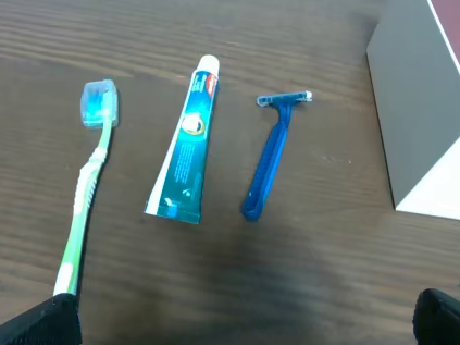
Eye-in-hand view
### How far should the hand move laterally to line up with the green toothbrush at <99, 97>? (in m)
From here, 0.102 metres left.

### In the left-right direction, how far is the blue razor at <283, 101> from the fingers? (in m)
0.035 metres right or so.

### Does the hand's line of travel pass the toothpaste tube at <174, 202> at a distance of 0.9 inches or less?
No

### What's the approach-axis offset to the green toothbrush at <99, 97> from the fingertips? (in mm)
Approximately 187 millimetres.

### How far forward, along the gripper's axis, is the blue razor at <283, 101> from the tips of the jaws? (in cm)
21.6 centimetres forward.

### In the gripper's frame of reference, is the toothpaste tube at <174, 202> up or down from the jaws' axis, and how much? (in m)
The gripper should go 0.034 metres down.

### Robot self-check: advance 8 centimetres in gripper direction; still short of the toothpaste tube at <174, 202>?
Yes

